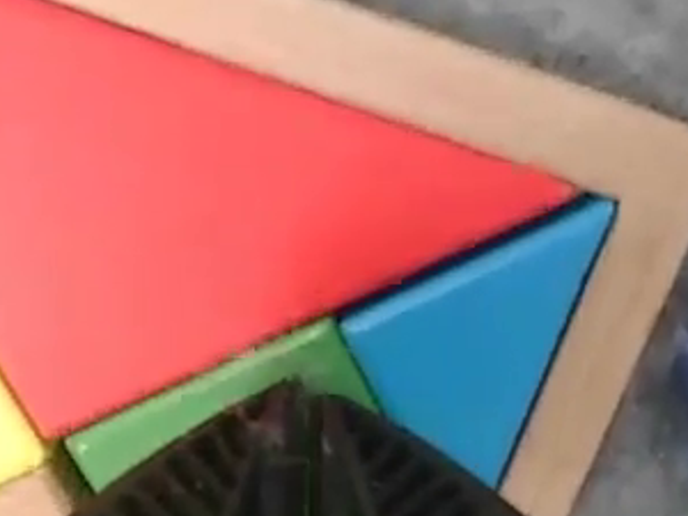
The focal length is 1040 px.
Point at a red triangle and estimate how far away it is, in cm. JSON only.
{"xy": [131, 207], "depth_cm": 11.6}
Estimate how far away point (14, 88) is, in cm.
11.2
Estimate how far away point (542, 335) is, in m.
0.122
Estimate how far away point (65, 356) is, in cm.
12.1
